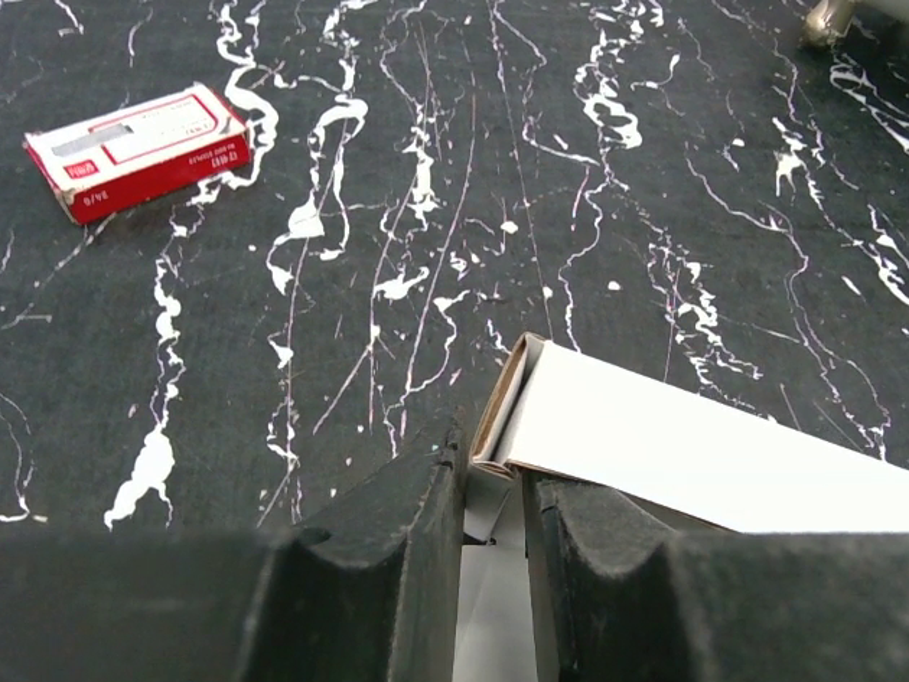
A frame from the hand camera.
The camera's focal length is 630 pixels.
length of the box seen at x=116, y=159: 2.8 in
